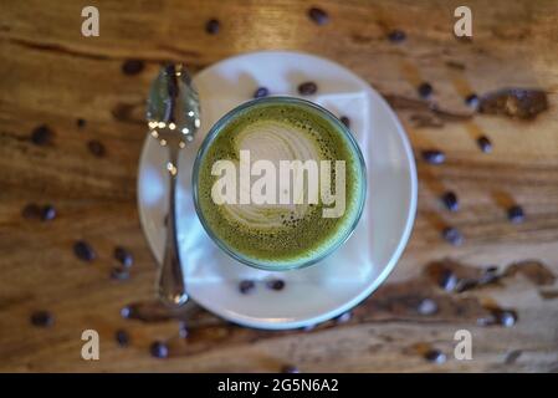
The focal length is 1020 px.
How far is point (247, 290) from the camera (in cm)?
54.0
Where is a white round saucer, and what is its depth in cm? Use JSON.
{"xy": [337, 268], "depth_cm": 53.6}
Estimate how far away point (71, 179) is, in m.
0.574
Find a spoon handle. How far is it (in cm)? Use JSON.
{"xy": [170, 250], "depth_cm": 53.8}
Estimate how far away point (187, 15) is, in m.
0.579
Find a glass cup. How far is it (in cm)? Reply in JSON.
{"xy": [315, 112], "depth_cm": 52.3}
